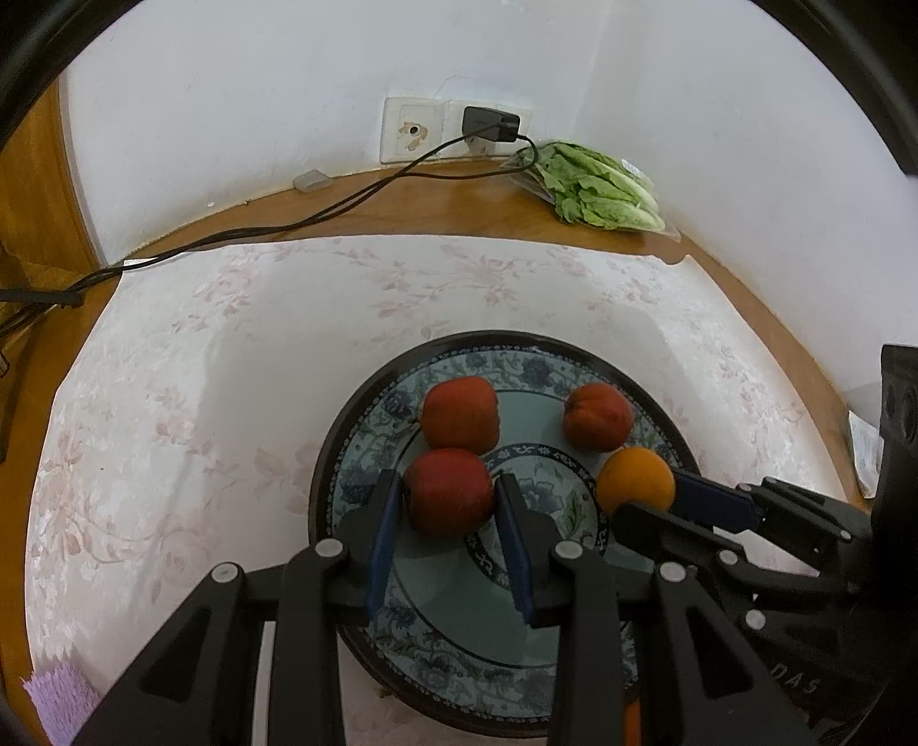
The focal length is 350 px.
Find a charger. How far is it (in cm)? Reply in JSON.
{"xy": [482, 123], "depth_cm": 34.6}
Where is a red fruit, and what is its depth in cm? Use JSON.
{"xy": [451, 501], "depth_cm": 10.5}
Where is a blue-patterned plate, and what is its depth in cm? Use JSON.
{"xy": [447, 641], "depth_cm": 9.8}
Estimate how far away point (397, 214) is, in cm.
28.7
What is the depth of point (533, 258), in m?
0.27
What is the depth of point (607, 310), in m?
0.24
